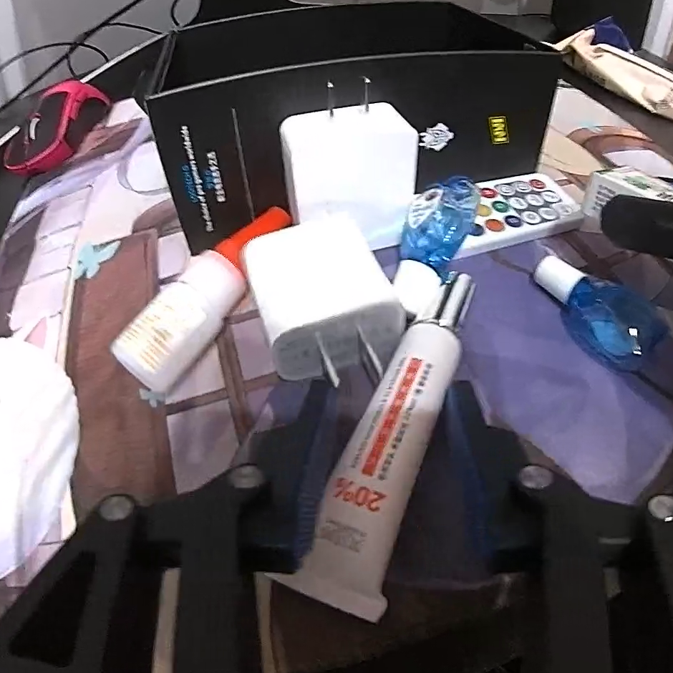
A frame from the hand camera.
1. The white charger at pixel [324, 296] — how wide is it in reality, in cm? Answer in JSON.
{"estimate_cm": 4}
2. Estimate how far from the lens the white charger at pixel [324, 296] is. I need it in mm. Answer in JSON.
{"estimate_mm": 127}
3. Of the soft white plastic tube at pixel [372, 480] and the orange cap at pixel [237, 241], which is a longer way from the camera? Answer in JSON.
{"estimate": "orange cap"}
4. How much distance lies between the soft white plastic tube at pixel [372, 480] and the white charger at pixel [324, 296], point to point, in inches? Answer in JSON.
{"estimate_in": 2}
